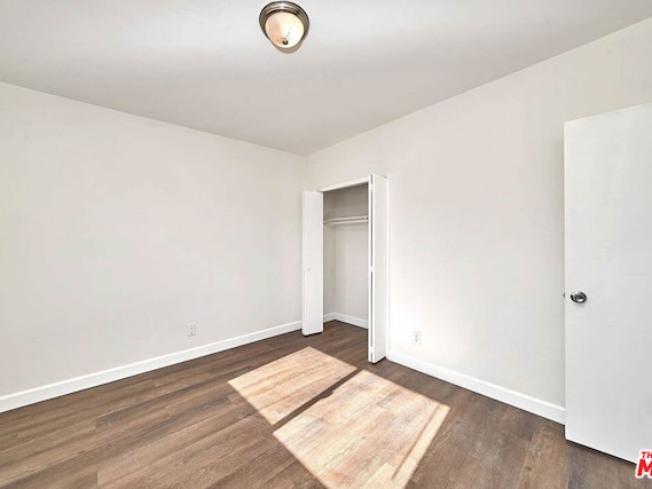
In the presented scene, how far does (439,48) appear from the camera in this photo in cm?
187

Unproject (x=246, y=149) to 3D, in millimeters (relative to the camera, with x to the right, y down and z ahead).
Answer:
(-1023, -1228, 3578)

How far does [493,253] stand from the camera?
227 centimetres

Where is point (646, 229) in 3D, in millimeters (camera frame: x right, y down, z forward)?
(1776, -82, 1548)

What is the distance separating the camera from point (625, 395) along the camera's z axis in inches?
63.2

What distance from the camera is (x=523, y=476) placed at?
4.97 feet

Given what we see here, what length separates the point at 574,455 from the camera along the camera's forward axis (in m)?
1.66

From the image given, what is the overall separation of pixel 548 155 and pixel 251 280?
10.6 feet

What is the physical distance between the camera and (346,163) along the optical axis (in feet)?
11.7

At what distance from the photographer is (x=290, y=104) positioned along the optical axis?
8.60 ft

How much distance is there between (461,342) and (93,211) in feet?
11.6

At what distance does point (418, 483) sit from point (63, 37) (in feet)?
11.0

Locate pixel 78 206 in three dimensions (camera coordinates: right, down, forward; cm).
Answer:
(-223, -34, 248)

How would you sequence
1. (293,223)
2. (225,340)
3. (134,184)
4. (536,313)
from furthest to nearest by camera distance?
(293,223), (225,340), (134,184), (536,313)

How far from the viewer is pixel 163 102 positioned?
2533mm

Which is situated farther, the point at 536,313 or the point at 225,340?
the point at 225,340

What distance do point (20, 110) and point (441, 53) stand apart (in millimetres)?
3324

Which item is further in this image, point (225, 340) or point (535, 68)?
point (225, 340)

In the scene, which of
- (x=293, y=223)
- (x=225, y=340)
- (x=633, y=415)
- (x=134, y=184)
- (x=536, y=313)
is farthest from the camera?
(x=293, y=223)

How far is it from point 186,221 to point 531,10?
3.29m

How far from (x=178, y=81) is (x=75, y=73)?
73cm

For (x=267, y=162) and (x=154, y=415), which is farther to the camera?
(x=267, y=162)

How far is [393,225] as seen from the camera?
2999 mm
